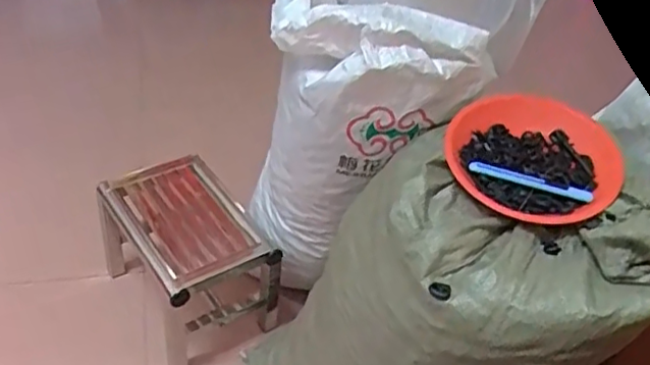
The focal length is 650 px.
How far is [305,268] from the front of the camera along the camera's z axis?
1.106 m

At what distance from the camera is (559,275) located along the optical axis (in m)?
0.656

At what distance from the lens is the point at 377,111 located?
808 millimetres

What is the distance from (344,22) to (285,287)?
557mm

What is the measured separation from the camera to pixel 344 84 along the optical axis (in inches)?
31.34

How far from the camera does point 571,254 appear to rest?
26.81 inches

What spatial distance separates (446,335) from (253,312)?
0.589 meters

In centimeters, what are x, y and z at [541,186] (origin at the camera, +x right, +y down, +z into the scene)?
(24.2, 0.4, 72.1)

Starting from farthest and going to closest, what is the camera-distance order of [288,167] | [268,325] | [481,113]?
[268,325], [288,167], [481,113]

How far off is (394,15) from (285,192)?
341 millimetres

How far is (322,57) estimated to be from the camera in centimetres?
84.1

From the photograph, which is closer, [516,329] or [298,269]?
[516,329]

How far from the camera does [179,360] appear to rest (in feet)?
3.555

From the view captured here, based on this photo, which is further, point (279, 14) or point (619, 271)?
point (279, 14)

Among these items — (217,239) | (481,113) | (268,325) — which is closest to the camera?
(481,113)

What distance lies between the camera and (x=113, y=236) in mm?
1211

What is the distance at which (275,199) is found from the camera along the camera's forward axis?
1034mm

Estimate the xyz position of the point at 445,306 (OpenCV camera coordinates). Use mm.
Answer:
(123, 126, 657)

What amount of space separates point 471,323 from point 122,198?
2.448 feet

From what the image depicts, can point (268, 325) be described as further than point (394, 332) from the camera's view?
Yes

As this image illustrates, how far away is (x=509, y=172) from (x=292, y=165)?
33.5cm

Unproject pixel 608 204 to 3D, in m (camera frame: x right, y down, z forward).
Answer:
(0.311, 0.024, 0.708)

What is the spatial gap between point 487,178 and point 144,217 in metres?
0.745
